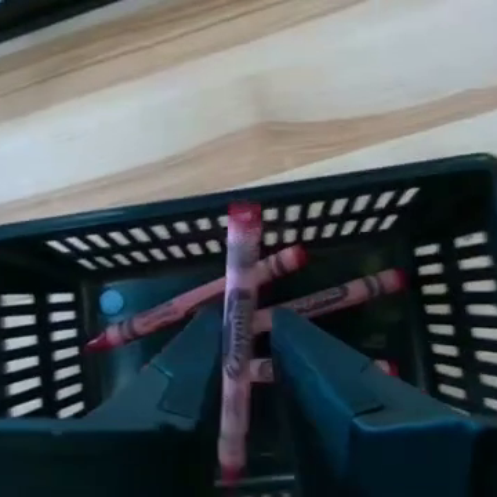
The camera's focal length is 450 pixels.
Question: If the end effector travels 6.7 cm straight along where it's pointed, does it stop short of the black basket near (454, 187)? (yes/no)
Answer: No.

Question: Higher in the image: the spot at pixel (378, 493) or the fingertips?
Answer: The fingertips.

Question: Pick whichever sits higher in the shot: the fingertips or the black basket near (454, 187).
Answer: The black basket near (454, 187).

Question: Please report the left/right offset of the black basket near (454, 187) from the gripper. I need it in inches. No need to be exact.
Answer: 2 right

